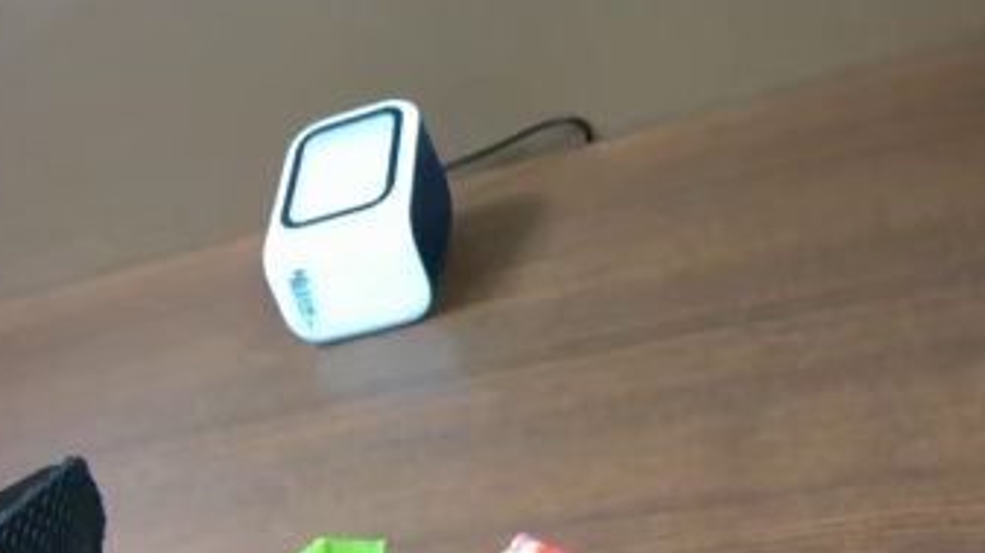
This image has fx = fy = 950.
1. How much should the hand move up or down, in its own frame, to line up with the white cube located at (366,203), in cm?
down: 16.2
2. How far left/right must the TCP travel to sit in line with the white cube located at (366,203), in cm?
left: 10.6
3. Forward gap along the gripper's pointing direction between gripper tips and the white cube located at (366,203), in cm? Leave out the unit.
39.0
